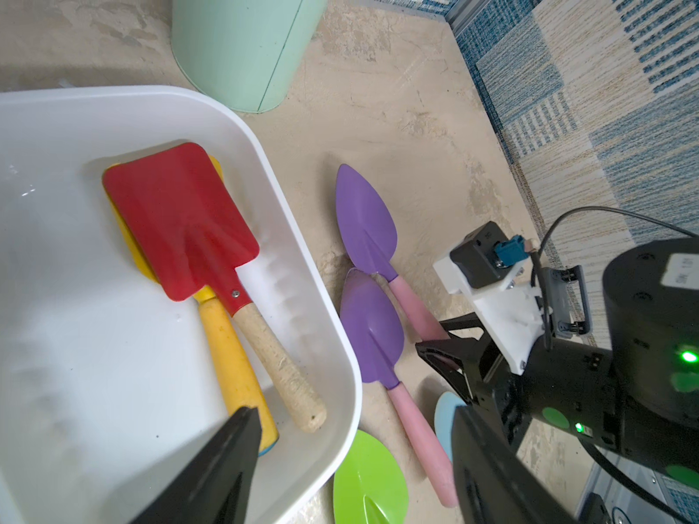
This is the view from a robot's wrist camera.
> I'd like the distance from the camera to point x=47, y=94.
0.153 m.
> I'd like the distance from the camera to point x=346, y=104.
0.347 m.
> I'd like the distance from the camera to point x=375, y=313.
0.283 m.
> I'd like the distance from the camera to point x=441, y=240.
0.376 m.
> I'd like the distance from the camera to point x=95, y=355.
0.182 m.
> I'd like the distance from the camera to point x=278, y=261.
0.232 m.
